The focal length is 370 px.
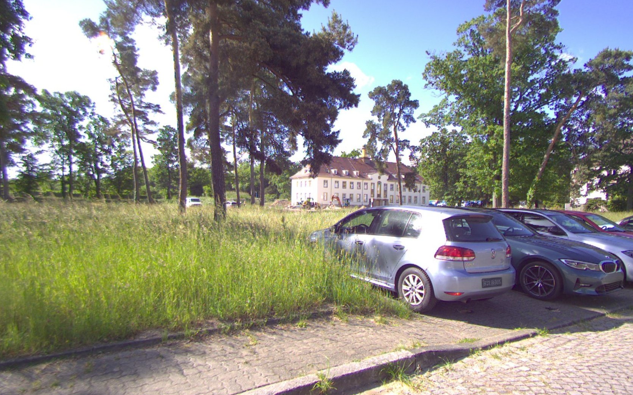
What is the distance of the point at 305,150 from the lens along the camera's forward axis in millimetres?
10666

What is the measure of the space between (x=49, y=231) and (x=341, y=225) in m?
3.91

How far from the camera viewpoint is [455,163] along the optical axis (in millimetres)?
76504

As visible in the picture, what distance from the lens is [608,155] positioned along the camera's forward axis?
44845 mm

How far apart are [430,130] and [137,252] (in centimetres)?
7918

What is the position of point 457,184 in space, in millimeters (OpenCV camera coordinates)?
(27542, -2429, 73670)

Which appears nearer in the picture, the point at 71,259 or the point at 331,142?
the point at 71,259

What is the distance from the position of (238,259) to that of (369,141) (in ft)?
191

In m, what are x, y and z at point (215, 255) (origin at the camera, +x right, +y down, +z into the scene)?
(-1.35, 0.75, 4.94)

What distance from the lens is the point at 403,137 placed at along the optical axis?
208ft

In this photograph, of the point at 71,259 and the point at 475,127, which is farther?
the point at 475,127

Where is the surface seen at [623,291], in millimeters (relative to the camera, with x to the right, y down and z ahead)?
(5559, 1643, 6876)

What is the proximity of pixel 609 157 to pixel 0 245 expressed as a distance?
6587cm

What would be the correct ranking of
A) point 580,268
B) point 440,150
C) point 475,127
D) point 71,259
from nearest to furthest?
1. point 71,259
2. point 580,268
3. point 475,127
4. point 440,150

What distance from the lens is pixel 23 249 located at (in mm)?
4153

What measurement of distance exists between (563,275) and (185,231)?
5919 mm

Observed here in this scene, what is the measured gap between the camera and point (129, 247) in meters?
4.72

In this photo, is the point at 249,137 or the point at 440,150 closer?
the point at 249,137

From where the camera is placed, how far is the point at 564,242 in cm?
646

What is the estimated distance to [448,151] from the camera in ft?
254

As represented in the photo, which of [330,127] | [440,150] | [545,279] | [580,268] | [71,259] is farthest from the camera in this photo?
[440,150]

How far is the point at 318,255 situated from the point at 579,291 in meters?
4.79

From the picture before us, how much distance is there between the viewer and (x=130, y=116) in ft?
167
